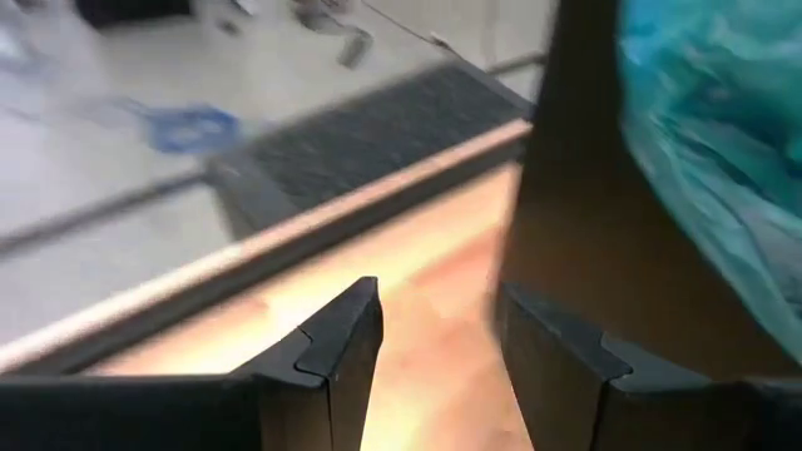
Going by the hand-eye camera, the hand must shift toward the pale sky-blue crinkly plastic bag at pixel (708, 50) up.
The approach-axis offset between the TCP and the pale sky-blue crinkly plastic bag is 3.0 cm.
I need to move sideways to line up with the pale sky-blue crinkly plastic bag, and the move is 7.7 cm right.
